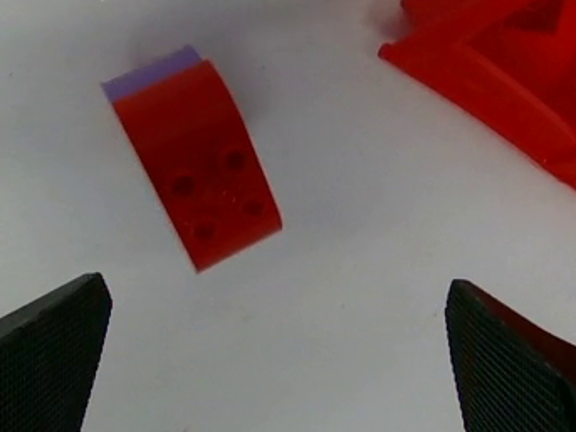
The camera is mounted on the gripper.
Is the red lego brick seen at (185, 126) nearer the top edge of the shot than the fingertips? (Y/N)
Y.
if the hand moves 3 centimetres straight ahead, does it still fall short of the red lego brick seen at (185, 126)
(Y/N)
Y
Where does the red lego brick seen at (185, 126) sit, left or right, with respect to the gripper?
Going by the photo, left.
